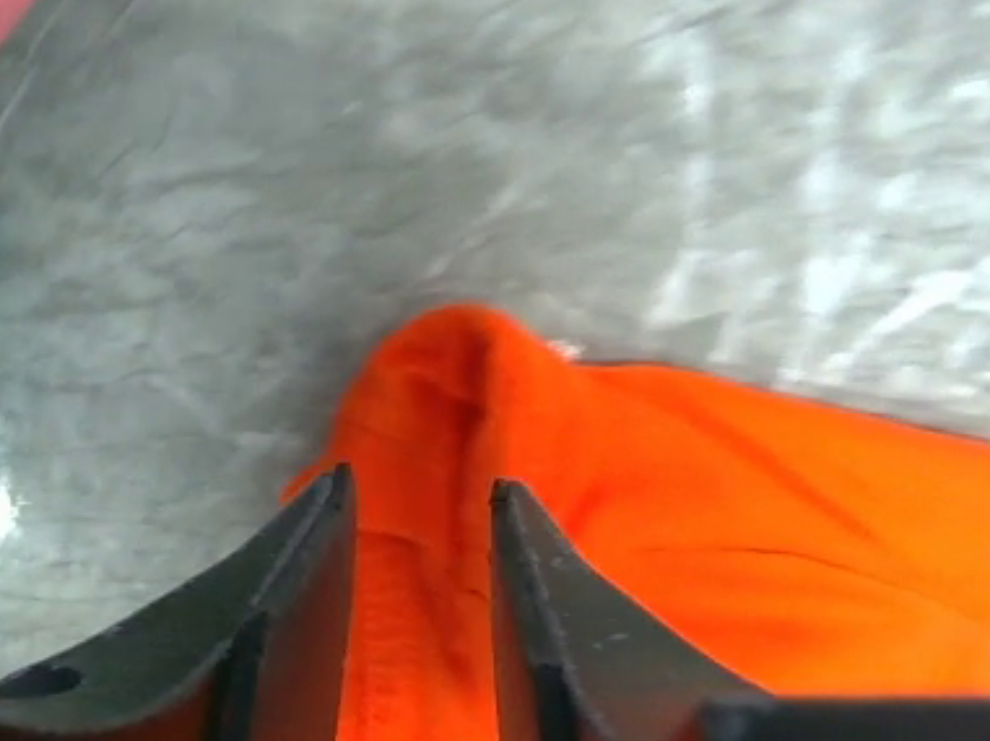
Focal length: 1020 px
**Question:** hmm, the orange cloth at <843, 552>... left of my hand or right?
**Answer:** right

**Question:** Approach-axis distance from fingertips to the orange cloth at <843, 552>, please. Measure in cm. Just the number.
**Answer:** 4.4

